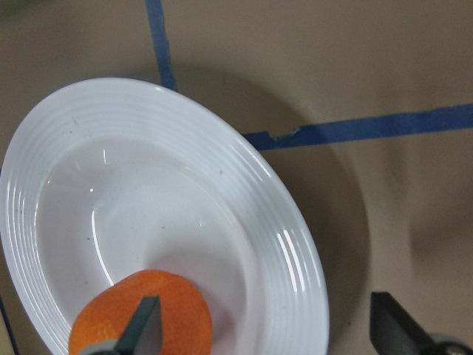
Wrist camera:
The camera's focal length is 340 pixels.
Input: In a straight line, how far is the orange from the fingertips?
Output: approx. 0.045 metres
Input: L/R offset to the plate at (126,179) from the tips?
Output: left: 0.078 metres
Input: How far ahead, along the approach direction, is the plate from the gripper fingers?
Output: approx. 0.050 metres
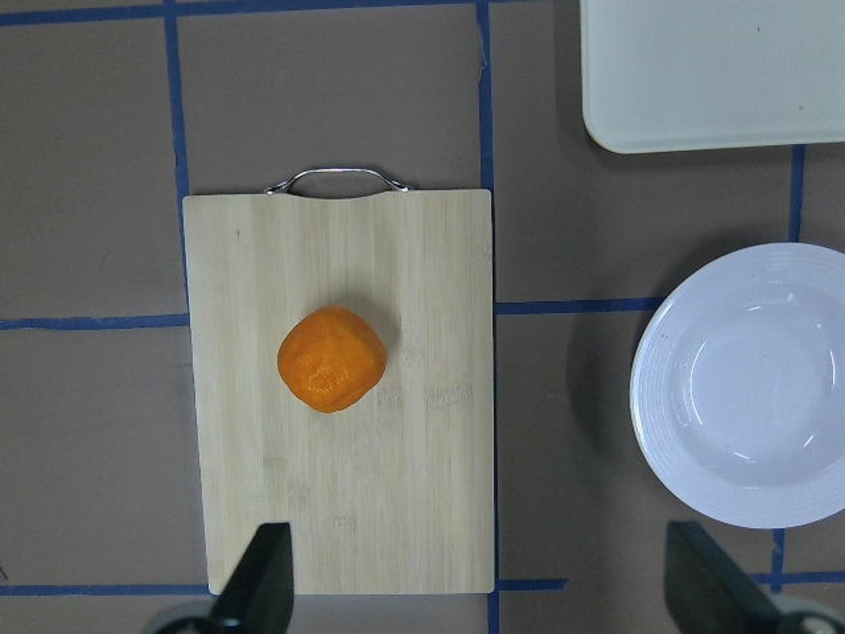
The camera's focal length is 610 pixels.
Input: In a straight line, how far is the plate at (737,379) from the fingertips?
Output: approx. 0.407 metres
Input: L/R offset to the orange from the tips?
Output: left: 0.079 metres
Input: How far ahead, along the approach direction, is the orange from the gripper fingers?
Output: approx. 0.266 metres
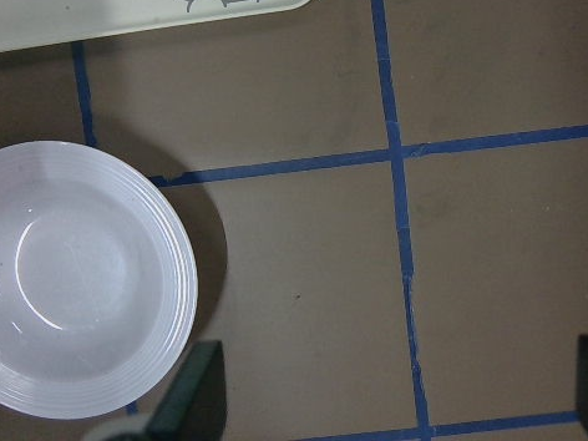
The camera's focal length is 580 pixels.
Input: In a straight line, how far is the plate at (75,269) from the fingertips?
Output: approx. 0.405 metres
